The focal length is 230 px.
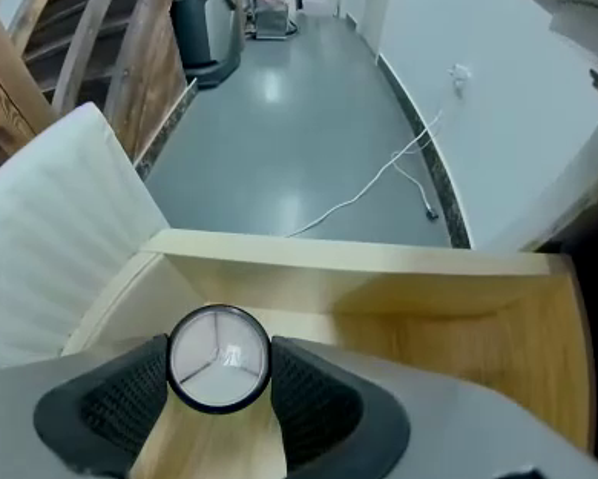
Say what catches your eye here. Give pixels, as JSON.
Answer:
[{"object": "white ribbed panel", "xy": [23, 238]}]

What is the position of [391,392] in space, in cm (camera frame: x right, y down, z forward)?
(3.1, 4.6, 6.7)

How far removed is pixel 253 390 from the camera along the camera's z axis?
4.10 inches

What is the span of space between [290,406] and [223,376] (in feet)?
0.12

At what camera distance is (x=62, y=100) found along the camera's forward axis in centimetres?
29.3

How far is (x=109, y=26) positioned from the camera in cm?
47.7

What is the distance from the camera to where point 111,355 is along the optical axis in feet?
0.21

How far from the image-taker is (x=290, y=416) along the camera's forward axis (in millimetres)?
97

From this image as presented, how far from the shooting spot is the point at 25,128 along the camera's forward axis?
0.663 ft

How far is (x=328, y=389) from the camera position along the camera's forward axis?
0.256 ft

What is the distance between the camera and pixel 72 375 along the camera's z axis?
0.144ft

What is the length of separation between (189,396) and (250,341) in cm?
4.2

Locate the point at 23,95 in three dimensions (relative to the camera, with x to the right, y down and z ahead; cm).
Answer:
(-47.4, -27.1, 17.8)

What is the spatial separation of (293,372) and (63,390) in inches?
3.51
